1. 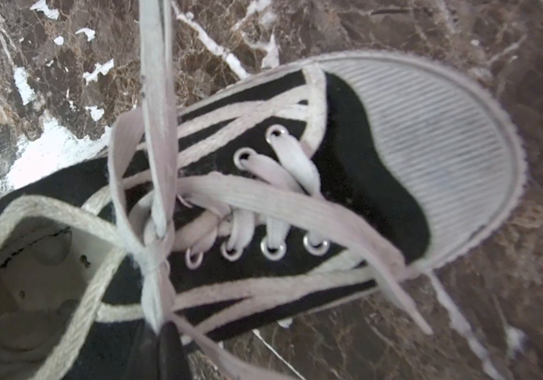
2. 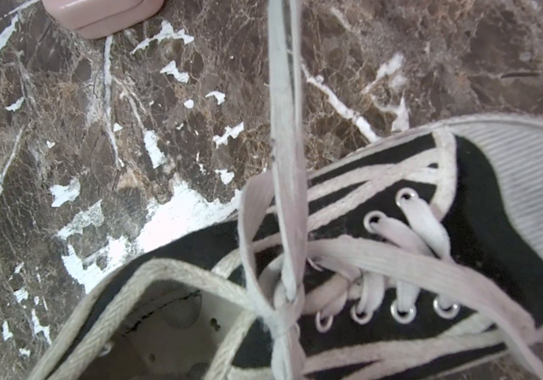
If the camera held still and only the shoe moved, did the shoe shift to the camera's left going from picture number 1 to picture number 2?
no
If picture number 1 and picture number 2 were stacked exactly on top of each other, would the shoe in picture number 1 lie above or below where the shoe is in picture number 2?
above
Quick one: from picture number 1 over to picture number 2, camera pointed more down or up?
up
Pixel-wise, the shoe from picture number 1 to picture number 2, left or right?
right
